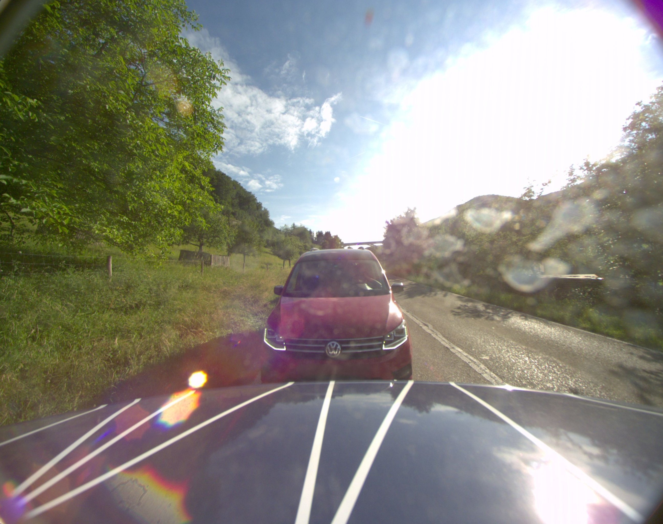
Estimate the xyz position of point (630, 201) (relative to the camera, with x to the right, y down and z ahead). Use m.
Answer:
(6.46, -1.36, 5.05)

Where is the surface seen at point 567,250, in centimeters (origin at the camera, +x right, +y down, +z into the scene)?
(932, -58, 925)

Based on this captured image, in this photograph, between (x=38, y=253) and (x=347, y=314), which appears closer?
(x=347, y=314)

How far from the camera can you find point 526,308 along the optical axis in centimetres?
678

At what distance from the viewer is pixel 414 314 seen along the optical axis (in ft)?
23.1

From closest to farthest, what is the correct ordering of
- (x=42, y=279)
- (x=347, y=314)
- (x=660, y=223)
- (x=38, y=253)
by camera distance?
1. (x=347, y=314)
2. (x=660, y=223)
3. (x=42, y=279)
4. (x=38, y=253)

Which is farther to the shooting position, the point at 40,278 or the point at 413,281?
the point at 413,281

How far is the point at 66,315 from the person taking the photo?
4235mm

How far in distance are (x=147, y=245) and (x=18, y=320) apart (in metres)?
4.12

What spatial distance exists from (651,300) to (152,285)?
1266 centimetres

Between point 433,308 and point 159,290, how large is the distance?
8.44 m

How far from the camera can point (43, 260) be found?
7.83m

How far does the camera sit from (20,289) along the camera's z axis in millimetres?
4716

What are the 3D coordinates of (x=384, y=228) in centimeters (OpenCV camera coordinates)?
(722, -515, 3285)

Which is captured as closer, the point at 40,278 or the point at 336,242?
the point at 40,278

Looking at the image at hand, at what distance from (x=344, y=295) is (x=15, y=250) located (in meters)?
13.1

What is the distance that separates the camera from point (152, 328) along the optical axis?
15.2 feet

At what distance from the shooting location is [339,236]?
67.4 metres

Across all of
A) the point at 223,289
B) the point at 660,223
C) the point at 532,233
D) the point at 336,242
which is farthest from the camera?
the point at 336,242

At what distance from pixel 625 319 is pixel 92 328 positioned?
11.9 m

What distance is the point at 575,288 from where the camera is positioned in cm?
855

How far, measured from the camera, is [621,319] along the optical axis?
5.98 metres

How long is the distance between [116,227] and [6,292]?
362 cm
